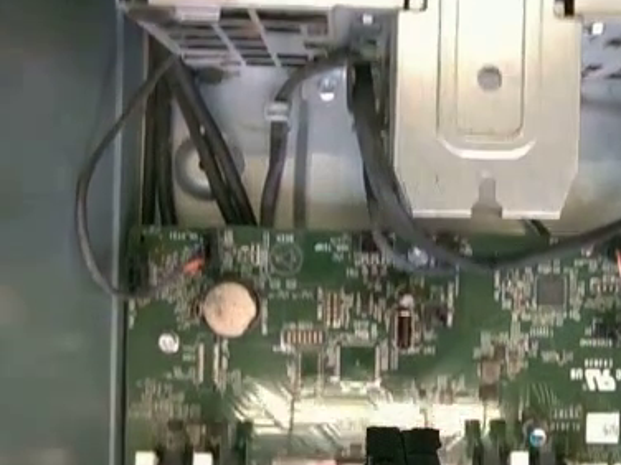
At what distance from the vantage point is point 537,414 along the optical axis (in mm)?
251

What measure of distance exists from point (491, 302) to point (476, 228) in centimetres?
3.0

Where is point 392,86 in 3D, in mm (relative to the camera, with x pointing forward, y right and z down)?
(171, 22, -39)

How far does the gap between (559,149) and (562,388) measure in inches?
4.86

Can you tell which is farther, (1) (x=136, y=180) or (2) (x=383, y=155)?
(1) (x=136, y=180)

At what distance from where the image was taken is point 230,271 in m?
0.25

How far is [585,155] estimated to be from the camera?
0.846ft

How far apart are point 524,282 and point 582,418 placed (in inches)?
2.28

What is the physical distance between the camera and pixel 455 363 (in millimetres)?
252

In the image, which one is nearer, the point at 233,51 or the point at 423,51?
the point at 423,51

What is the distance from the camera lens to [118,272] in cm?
24.9

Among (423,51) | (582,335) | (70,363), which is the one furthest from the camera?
(582,335)

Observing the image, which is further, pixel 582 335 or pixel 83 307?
pixel 582 335

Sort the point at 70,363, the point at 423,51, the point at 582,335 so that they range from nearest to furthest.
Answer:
the point at 423,51, the point at 70,363, the point at 582,335

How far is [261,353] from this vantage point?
0.838 ft

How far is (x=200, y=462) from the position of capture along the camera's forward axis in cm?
24.1

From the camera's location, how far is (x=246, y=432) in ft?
0.84

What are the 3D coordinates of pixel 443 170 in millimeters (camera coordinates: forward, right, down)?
(166, 34, -16)

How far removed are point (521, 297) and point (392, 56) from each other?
0.12 m

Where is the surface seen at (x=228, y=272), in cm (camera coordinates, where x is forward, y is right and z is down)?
(25.4, -3.1, 1.5)

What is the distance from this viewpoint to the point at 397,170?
0.548 feet

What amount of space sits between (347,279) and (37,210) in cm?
11.4

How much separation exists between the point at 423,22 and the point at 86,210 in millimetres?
121
